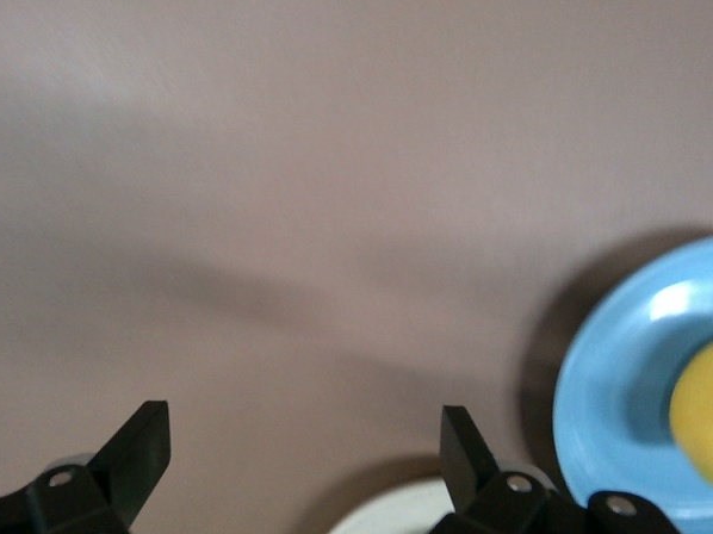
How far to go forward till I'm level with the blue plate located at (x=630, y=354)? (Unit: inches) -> 3.4 inches
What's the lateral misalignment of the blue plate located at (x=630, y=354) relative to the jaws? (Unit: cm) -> 17.2 centimeters right
